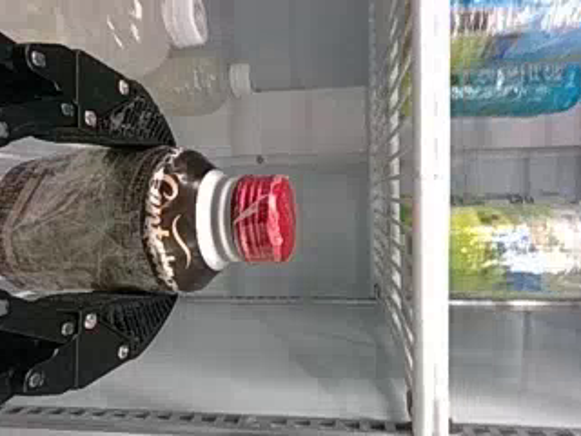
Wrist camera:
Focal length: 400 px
The bottle seen at (82,222) is how far from the camera (metres)? No need to be exact. -> 0.16m.
What distance separates the bottle seen at (82,222) from point (147,327) (metres)? No need to be exact. -> 0.05m.
Tell me the distance between the camera and point (333,124). In metres, please. No need to be exact. -> 0.51m.
Point (169,342) or point (11,251): which one is farther away from the camera? -> Point (169,342).
Report the depth value at point (325,198). In metres, please. No need to be exact. -> 0.52m.
quick q: point (135,344) under 0.07m from the cam? -> Nope.
Q: distance between point (11,251) and point (333,124) (metres)? No need to be exact. -> 0.40m.
